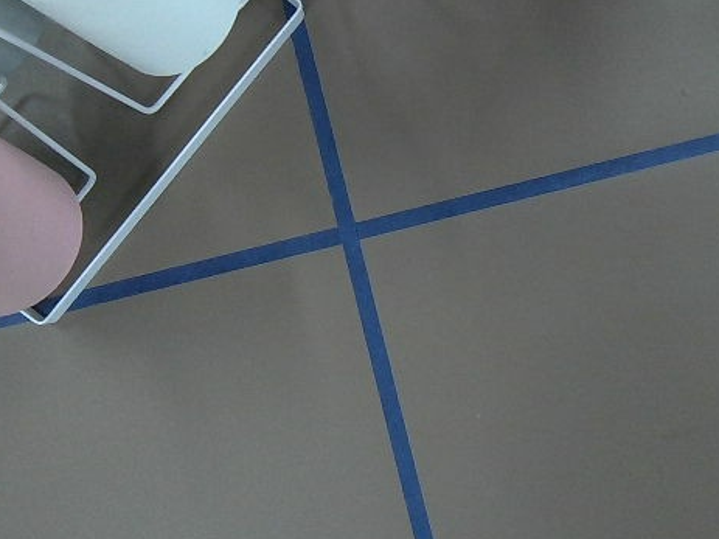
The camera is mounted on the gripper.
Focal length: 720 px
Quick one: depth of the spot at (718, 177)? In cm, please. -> It's about 40.7 cm away.
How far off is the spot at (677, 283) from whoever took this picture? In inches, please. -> Around 16.0 in.
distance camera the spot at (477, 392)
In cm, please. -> About 40.6 cm.
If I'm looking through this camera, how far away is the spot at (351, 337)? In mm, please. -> 411 mm, roughly.
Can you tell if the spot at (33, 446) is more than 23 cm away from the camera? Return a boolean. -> true
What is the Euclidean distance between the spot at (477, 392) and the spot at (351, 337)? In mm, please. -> Estimated: 77 mm.
